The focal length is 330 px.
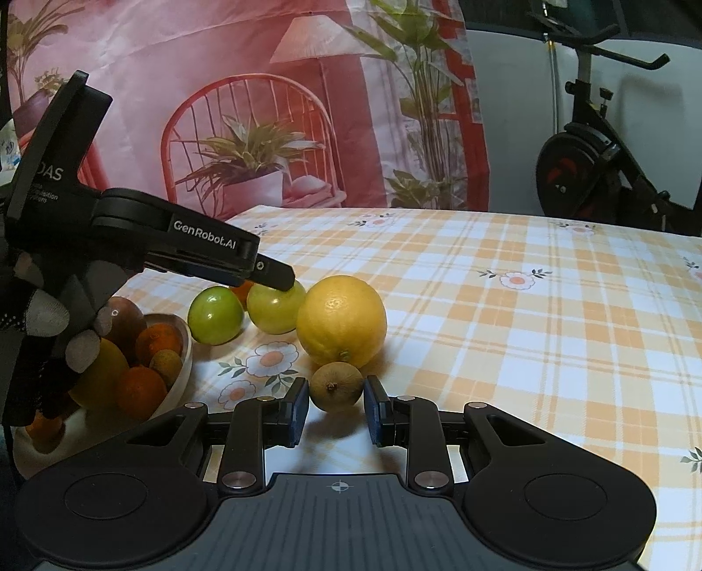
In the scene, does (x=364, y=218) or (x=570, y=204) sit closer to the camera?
(x=364, y=218)

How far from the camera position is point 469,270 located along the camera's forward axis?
27.7 centimetres

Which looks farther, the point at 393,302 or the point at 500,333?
the point at 393,302

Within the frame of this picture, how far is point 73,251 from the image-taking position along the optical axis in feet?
0.369

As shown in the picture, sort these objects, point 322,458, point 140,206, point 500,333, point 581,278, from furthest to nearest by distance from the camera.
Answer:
1. point 581,278
2. point 500,333
3. point 322,458
4. point 140,206

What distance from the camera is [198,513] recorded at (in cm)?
4.5

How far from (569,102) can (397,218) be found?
1.391m

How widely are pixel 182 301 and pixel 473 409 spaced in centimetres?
34.1

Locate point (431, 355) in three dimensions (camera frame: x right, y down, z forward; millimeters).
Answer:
(60, 30, 199)

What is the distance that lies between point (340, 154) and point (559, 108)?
1201mm

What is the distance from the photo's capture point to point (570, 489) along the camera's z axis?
1.75 inches

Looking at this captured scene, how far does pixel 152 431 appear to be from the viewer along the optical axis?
0.073m

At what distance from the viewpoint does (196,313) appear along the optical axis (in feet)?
0.781

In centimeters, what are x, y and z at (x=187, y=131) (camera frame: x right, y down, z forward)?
(-32.2, -38.0, 58.1)

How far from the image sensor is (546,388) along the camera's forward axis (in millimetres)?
152

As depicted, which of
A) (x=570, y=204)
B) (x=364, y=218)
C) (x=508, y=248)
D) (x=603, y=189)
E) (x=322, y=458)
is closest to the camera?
(x=322, y=458)

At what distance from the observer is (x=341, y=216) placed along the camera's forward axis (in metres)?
0.485

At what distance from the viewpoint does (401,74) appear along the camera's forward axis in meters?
0.682

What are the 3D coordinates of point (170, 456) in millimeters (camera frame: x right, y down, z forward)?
(-37, 33, 60)

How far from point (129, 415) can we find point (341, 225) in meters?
0.362

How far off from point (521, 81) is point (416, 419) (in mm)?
1602

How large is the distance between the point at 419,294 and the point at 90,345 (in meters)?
0.239

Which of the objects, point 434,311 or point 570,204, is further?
point 570,204
